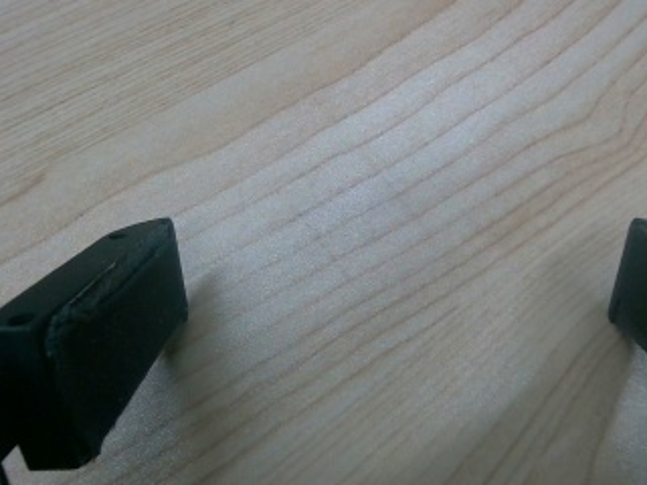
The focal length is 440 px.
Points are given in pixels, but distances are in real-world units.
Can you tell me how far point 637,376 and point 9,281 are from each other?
14.3 cm

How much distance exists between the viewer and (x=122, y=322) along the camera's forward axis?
70mm

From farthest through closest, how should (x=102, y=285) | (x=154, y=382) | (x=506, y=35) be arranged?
(x=506, y=35) > (x=154, y=382) > (x=102, y=285)

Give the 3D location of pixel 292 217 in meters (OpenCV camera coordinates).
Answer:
(-0.007, -0.006, 0.108)

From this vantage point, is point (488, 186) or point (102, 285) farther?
point (488, 186)

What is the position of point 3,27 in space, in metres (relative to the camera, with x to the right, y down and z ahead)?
(-0.093, -0.063, 0.137)

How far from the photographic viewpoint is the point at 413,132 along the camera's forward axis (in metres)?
0.114

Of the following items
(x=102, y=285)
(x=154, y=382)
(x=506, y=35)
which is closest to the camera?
(x=102, y=285)

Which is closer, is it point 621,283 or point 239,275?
point 621,283

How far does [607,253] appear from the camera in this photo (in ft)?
0.322

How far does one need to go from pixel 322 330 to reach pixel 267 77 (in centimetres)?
7.2

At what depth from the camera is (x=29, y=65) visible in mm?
131

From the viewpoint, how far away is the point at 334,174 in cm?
11.1

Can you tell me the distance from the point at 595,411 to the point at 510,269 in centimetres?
3.4

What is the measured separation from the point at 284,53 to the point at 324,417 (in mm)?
97

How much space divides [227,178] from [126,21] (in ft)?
0.209

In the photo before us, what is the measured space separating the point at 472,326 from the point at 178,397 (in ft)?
0.214

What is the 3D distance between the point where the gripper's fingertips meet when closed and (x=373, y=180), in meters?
0.019

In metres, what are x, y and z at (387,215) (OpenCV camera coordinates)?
(0.016, -0.007, 0.106)

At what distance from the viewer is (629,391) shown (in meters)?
0.088

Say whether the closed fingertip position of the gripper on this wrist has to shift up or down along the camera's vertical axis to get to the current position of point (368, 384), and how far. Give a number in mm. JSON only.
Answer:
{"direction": "down", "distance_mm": 28}

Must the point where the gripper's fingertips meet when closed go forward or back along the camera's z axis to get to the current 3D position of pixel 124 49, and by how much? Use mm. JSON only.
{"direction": "forward", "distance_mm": 21}

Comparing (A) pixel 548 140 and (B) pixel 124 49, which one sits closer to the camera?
(A) pixel 548 140

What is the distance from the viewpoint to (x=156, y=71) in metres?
0.127

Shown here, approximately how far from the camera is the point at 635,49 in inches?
4.62

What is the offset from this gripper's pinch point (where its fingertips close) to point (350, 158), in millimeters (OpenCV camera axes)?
(-13, -24, 2)

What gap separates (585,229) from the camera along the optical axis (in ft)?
0.330
